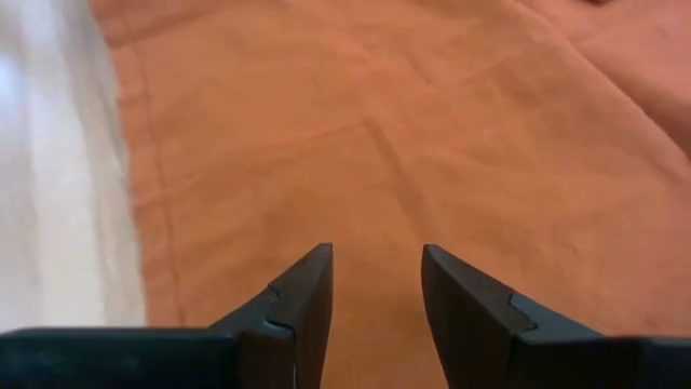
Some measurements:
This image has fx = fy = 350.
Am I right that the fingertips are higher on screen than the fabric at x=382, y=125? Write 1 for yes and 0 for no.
0.

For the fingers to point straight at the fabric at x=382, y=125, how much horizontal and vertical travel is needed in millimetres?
Right: 6 millimetres; up: 28 millimetres.

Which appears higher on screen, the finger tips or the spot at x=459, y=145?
The spot at x=459, y=145.

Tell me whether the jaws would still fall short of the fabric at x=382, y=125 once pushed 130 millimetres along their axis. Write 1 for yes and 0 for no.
0

